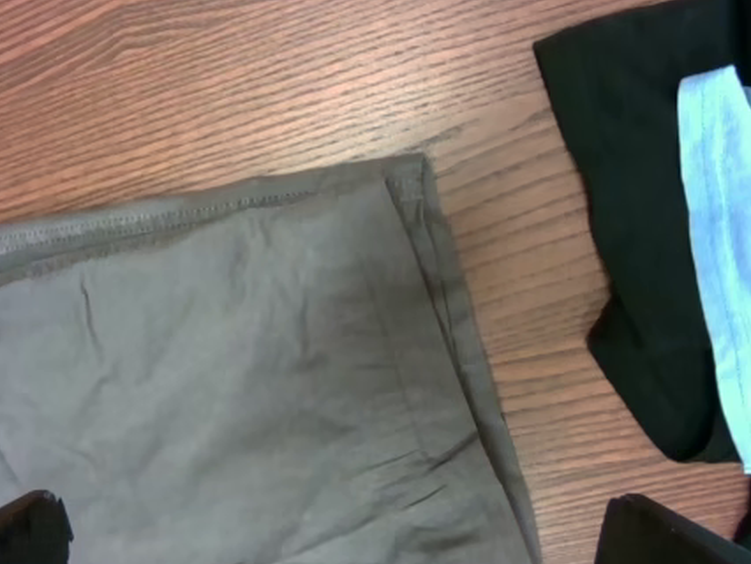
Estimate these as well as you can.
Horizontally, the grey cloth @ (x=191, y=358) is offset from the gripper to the left.
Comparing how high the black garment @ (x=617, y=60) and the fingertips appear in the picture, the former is higher.
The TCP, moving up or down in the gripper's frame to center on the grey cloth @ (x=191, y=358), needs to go 3.4 inches down.
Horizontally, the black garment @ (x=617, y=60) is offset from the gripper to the right.
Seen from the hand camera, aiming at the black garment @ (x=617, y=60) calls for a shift up.
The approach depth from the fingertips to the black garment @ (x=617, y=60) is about 8.2 inches.
